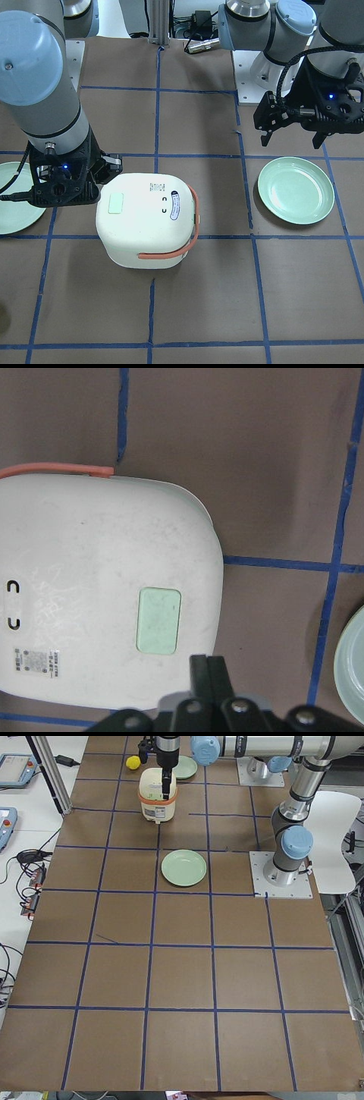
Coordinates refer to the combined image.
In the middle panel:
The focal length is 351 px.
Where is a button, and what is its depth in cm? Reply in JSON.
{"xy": [158, 620], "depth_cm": 21.8}
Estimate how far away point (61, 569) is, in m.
0.215
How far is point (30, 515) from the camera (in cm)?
21.2
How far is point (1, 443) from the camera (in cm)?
38.7
